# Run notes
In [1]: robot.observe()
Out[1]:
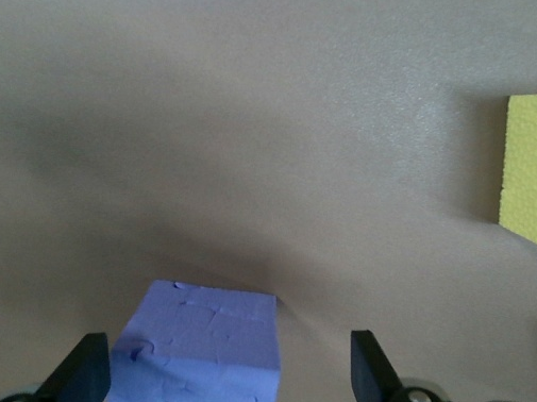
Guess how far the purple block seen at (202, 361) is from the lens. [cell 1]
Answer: Somewhere near 5.8 inches.
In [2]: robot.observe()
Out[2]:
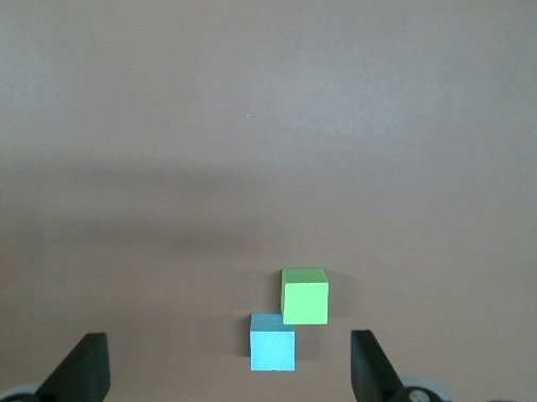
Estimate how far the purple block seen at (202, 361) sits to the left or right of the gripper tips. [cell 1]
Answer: About 0.4 inches left.
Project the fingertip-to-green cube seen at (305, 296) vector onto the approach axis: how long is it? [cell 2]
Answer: 14.8 inches from the fingertips.
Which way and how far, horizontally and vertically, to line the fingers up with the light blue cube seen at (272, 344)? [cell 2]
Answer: 1.4 inches right and 8.0 inches down, roughly.
